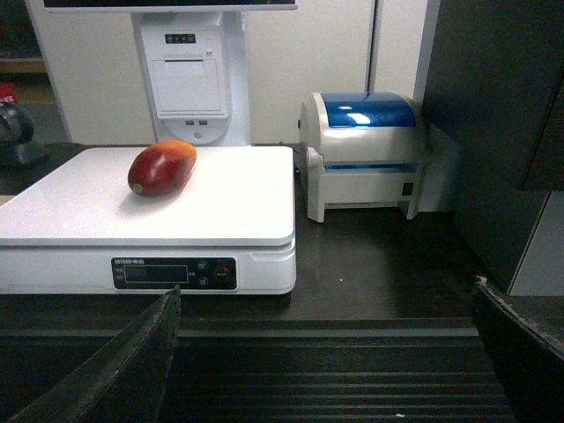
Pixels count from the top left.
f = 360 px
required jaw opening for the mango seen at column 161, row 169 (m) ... 0.073
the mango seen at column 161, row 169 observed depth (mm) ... 411
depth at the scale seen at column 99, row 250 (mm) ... 368
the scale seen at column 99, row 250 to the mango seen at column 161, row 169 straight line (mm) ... 112
